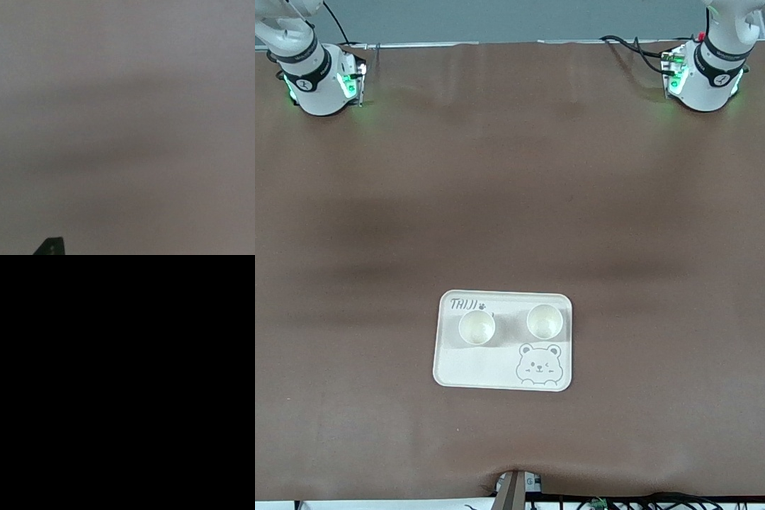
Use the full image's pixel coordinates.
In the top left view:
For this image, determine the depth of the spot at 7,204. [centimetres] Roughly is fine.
64cm
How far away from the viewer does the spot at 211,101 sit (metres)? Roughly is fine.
0.54m
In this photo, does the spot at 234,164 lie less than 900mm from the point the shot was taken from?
Yes
